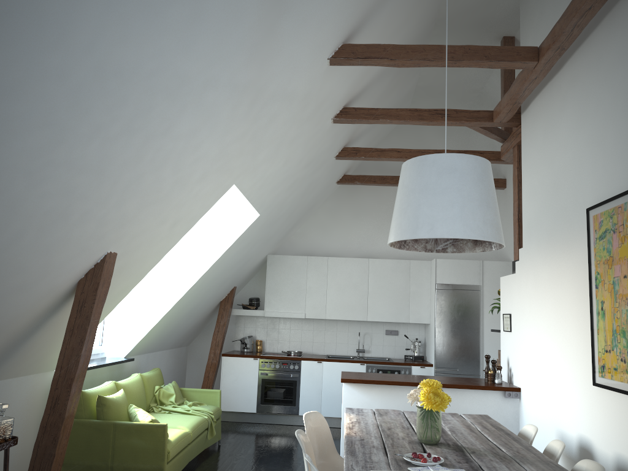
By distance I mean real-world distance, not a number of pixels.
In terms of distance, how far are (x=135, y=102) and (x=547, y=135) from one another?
3.46 m

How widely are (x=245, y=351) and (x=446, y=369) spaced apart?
2.92 m

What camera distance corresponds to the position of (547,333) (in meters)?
4.45

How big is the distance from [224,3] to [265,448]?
4924 mm

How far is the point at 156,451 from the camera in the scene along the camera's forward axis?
13.9 feet

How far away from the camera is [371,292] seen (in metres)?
7.89

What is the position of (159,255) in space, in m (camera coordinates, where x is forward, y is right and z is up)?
(4.49, -1.28, -0.16)

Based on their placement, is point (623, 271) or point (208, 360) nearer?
point (623, 271)

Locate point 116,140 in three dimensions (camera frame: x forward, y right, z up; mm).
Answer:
(2790, -1015, 486)

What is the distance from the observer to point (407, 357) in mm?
7932

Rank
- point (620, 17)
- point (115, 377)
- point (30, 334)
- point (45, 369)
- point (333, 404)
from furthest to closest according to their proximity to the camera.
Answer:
point (333, 404) > point (115, 377) > point (45, 369) > point (30, 334) > point (620, 17)

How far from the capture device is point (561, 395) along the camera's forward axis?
4.14 meters

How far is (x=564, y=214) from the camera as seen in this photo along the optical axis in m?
4.20

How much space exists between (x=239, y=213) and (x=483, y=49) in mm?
3079

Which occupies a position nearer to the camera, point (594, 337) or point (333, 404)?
point (594, 337)

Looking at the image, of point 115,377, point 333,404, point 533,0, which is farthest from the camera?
point 333,404

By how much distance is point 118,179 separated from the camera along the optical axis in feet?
10.1

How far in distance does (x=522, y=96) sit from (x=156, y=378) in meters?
4.68

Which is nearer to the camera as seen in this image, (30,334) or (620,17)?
(620,17)

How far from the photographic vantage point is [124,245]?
150 inches

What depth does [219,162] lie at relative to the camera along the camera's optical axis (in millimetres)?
4071

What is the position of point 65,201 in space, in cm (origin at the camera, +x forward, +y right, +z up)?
(283, -129, 18)

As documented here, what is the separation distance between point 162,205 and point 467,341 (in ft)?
16.6
